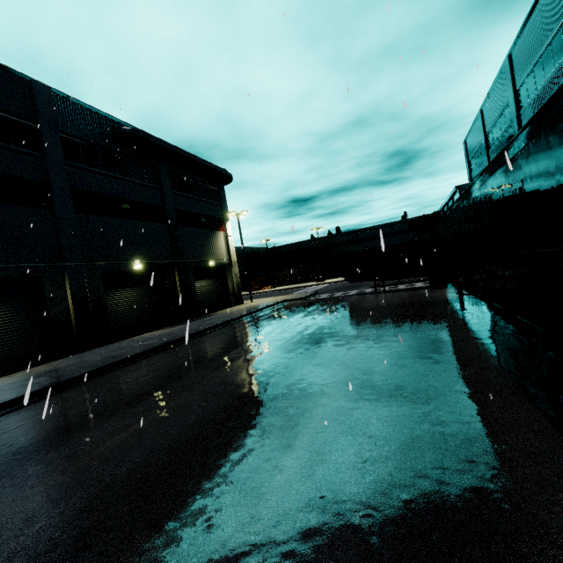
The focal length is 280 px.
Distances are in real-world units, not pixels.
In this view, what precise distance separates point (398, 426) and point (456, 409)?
109 cm

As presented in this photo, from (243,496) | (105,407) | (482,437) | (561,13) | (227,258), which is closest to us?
(243,496)

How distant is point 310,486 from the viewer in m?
3.55

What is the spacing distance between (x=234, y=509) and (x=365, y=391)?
3.44 m

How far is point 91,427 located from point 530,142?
9343mm

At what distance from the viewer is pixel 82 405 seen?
7801mm

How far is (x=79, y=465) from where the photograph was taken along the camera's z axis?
4.86 m

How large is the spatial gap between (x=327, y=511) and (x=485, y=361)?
528 centimetres

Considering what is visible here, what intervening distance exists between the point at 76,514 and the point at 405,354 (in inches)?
289

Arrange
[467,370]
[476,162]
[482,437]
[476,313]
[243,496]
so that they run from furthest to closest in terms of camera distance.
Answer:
[476,162], [476,313], [467,370], [482,437], [243,496]

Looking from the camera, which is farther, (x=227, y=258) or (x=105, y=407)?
(x=227, y=258)

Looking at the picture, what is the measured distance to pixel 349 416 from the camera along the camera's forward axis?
16.5 feet

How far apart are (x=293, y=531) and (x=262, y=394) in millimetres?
3673

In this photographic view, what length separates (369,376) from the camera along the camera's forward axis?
21.7ft

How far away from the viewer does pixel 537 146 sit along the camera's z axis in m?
3.38

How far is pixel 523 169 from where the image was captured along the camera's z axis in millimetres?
3812

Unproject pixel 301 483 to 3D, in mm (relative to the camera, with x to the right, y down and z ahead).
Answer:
(255, 2598, 3623)

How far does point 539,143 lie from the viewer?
10.9ft

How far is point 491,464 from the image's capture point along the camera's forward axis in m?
3.42

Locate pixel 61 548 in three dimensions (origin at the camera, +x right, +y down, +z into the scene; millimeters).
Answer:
(-2526, 3060, 3227)

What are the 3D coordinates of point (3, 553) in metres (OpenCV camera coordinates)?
(-3.24, 3.18, 3.28)

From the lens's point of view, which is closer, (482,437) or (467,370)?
(482,437)
